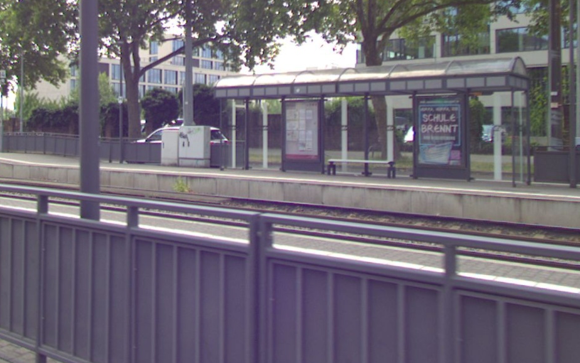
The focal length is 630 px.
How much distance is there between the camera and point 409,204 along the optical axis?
44.3 ft

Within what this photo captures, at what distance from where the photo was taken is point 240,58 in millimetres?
41087

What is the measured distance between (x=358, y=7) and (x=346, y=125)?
9878mm

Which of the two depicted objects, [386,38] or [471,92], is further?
[386,38]

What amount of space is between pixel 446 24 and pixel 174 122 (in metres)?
21.5

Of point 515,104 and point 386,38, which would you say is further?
point 386,38

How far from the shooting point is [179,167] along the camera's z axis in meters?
21.8

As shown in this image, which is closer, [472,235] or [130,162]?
[472,235]

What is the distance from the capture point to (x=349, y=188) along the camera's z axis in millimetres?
15121

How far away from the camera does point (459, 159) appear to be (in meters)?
17.2

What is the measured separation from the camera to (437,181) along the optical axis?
17.6 meters

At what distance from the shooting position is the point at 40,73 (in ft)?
145

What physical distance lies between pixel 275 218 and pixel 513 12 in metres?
19.1

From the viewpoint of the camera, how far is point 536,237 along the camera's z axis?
11535mm

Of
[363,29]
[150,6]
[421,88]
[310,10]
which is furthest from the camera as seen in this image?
[150,6]

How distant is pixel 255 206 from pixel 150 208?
2.37 metres

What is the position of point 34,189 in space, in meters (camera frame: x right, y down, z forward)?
(-7.45, 0.29, 17.56)

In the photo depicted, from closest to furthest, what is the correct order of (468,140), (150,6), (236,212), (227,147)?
(236,212)
(468,140)
(227,147)
(150,6)

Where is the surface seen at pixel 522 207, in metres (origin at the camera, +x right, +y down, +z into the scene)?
(4.12, 0.41, 12.46)

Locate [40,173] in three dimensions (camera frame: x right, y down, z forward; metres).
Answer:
(-8.21, -0.18, 19.76)

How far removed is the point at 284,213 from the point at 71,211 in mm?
4577

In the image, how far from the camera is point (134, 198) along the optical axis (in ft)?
50.2

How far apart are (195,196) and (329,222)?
555 cm
